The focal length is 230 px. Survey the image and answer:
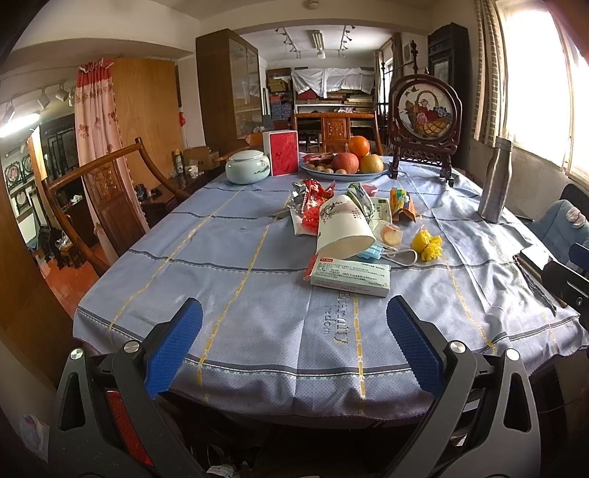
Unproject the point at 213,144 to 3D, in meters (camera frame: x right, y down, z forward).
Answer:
(-0.958, -1.069, 2.401)

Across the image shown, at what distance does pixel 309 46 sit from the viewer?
3344 millimetres

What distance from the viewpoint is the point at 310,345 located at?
20.4 centimetres

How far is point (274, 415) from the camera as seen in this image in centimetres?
15.9

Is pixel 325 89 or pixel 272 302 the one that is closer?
pixel 272 302

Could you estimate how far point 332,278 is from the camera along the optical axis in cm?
27.5

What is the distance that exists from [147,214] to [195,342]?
6.207 ft

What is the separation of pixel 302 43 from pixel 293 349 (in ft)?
15.709

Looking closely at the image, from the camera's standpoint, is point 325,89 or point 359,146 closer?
point 359,146

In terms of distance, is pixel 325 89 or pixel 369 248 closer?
pixel 369 248

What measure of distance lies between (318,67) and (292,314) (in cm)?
572.8

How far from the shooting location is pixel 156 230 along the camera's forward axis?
1.413ft

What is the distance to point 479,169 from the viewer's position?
4.284 ft

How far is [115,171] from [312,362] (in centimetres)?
100.0

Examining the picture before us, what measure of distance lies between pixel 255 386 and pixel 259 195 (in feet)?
1.556

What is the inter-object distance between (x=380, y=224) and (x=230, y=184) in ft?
1.582

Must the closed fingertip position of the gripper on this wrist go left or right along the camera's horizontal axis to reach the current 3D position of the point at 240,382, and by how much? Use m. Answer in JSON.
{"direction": "left", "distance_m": 0.049}

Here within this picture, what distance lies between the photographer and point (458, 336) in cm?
18.5

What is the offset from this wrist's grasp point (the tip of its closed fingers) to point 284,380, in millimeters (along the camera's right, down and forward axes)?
(-9, 93, 40)

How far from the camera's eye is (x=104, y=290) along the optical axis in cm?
26.3

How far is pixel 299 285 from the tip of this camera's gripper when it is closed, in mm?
163

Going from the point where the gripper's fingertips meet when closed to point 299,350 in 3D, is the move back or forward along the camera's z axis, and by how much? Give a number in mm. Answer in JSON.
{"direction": "forward", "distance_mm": 69}

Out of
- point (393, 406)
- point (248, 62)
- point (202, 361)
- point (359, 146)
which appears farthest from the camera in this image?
point (248, 62)

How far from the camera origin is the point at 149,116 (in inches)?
66.54

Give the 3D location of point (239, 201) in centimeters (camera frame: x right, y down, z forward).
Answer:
(-13.8, -8.4, 54.7)

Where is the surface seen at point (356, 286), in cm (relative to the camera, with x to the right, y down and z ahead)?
(7.6, 6.3, 26.7)

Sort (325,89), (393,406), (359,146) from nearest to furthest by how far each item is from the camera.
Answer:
1. (393,406)
2. (359,146)
3. (325,89)
